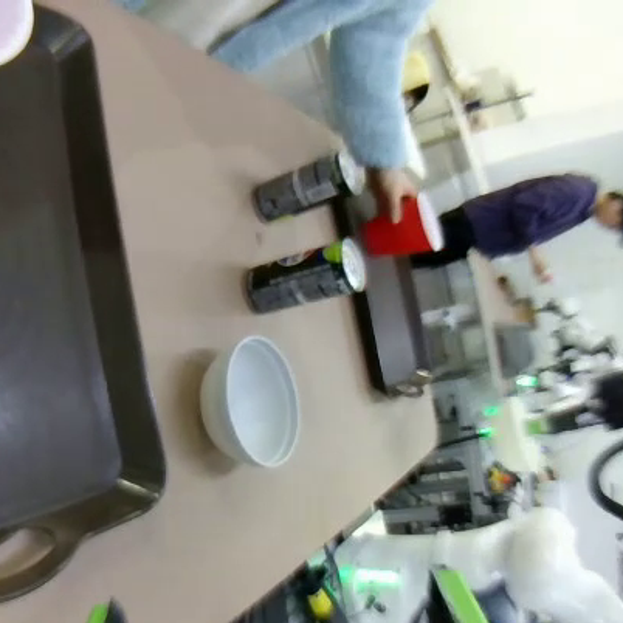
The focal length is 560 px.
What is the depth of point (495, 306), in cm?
230.7
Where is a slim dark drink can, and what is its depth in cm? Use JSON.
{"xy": [326, 271], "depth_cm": 51.6}
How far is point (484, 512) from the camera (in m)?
2.437
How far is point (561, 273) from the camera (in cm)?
372.1
